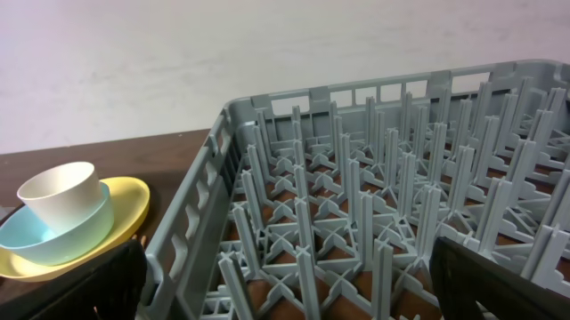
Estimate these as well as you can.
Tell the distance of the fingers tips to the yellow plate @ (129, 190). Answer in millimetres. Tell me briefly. Roughly 415 mm.
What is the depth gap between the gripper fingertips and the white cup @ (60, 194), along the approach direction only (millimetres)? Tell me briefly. 188 mm or so.
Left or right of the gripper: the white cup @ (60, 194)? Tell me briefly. For the white cup @ (60, 194), it's left.
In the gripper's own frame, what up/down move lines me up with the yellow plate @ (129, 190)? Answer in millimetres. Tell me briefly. Move 155 mm down.
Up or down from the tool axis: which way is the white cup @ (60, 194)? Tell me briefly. Shift down.
